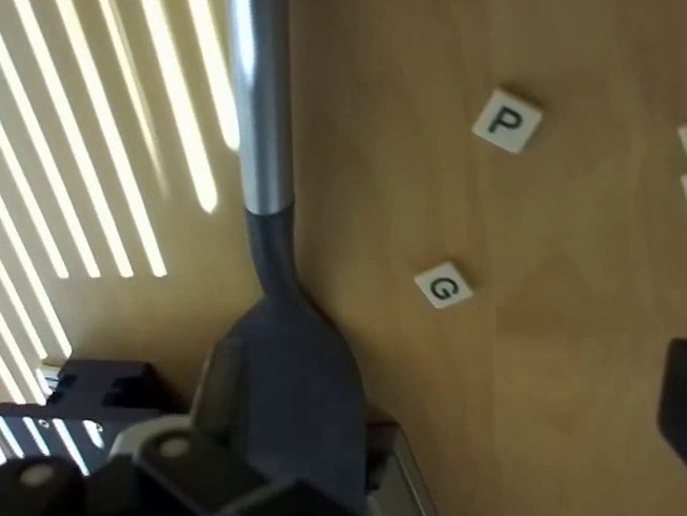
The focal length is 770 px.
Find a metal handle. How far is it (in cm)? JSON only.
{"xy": [265, 119], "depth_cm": 27.2}
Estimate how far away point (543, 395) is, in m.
0.351
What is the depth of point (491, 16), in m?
0.258
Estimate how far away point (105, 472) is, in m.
0.118
